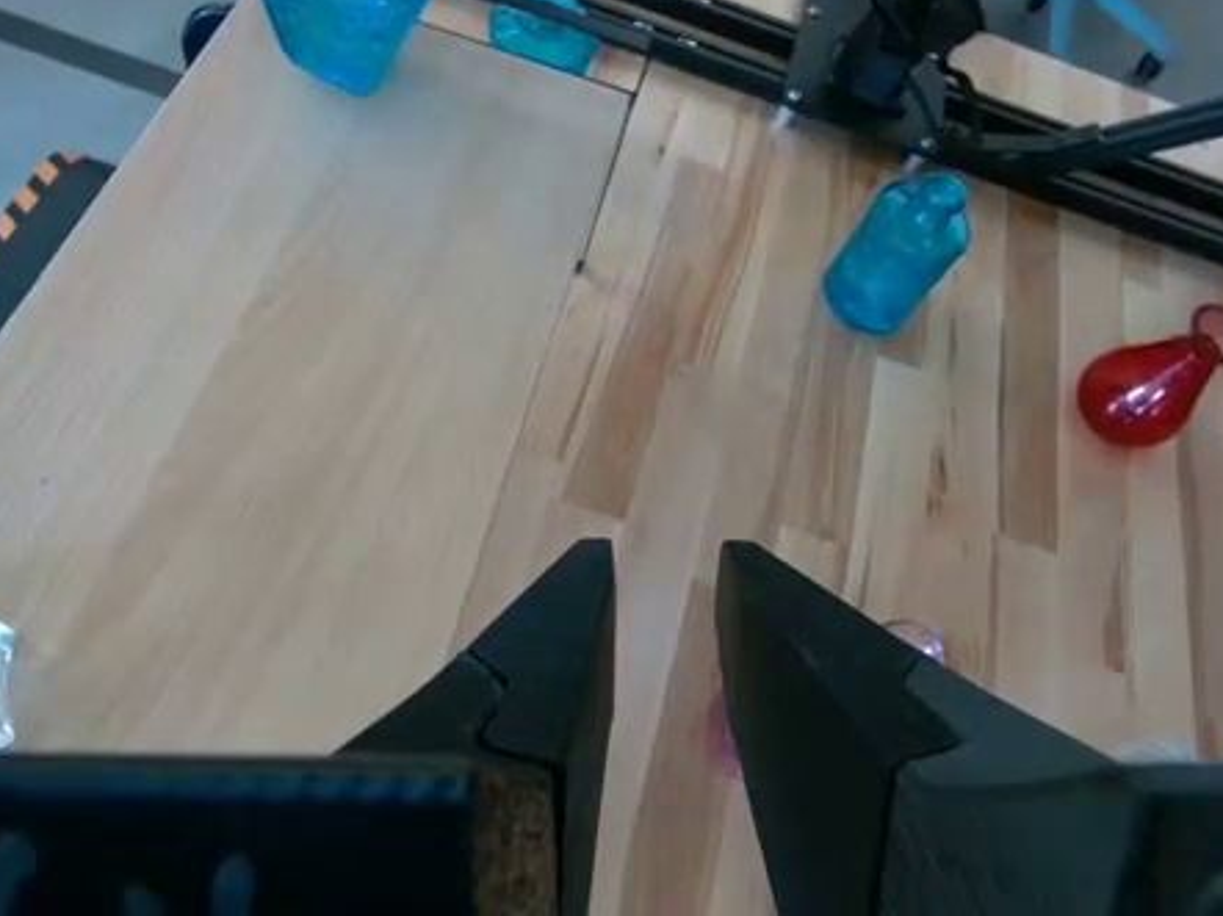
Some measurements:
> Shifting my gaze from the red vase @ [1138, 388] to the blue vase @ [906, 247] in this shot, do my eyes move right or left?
left
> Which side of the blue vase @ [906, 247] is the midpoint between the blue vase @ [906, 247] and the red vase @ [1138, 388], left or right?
right
